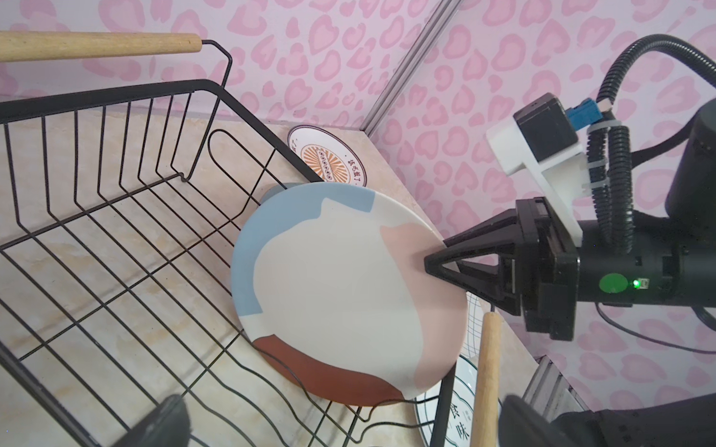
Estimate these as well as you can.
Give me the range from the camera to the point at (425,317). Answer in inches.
12.5 inches
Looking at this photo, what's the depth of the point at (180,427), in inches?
3.4 inches
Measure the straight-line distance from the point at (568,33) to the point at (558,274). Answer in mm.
674 millimeters
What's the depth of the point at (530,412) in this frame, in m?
0.083 meters
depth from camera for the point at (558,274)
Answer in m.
0.217 meters
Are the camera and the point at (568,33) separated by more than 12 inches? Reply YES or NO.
YES
